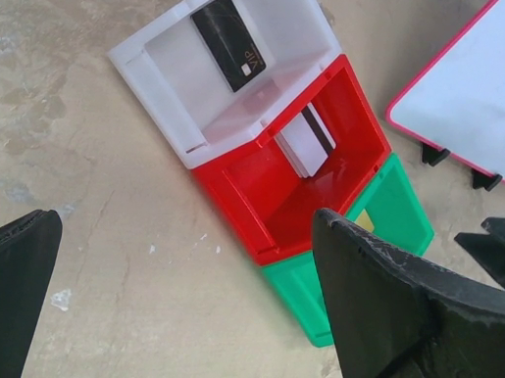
If a banner gradually covered the image from the bottom up, which of the silver-grey card located at (305, 142) or the black card located at (228, 41) would be hidden first?
A. the black card B. the silver-grey card
B.
A speaker who always confuses left and right asks for 'the left one' of the black card located at (228, 41) and the silver-grey card located at (305, 142) in this picture. Which do they actually want, the silver-grey card located at (305, 142) or the black card located at (228, 41)?
A. the black card B. the silver-grey card
B.
Sorting the black card located at (228, 41) and the silver-grey card located at (305, 142) by pixel row counted from the top, largest first, which ends up first in the list: the black card located at (228, 41) or the silver-grey card located at (305, 142)?
A. the silver-grey card B. the black card
A.
Claim one: the black card located at (228, 41) sits left of the silver-grey card located at (305, 142). Claim two: the black card located at (228, 41) sits right of the silver-grey card located at (305, 142). Which claim is false, the second claim or the first claim?
A. the first claim B. the second claim
B.
